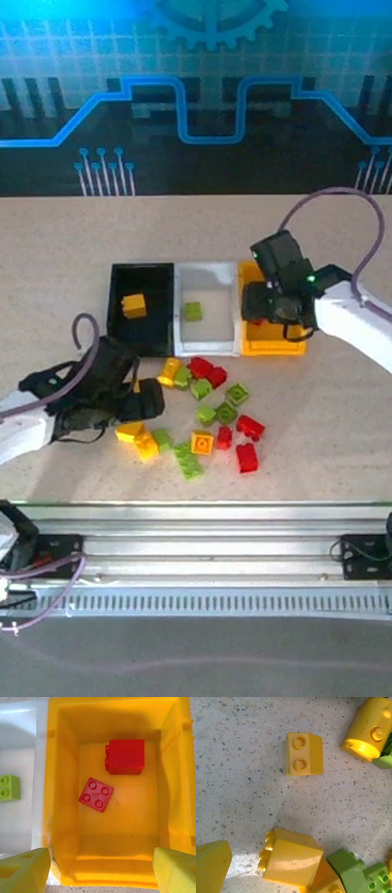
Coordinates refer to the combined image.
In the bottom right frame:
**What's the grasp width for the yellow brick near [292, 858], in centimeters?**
around 4.8 centimeters

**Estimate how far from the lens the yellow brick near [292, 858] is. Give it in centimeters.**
around 12.6 centimeters

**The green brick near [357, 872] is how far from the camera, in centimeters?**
around 14.2 centimeters

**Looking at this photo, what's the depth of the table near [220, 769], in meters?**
around 0.140 meters

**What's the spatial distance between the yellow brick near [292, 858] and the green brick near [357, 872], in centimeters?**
around 5.8 centimeters

